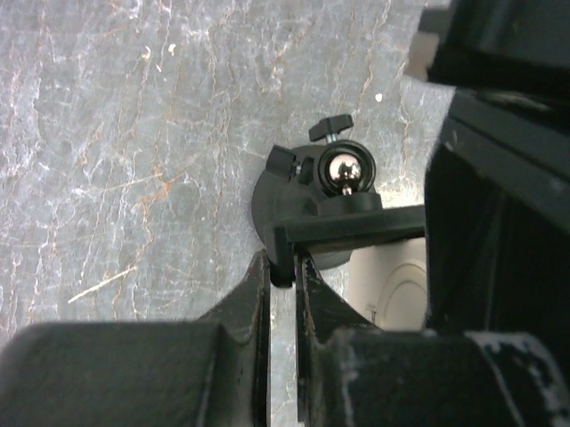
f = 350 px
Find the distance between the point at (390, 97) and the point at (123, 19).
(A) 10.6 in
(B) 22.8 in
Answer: A
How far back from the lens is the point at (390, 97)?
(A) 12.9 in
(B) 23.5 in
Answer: A
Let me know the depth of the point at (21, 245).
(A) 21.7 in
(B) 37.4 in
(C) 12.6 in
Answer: C
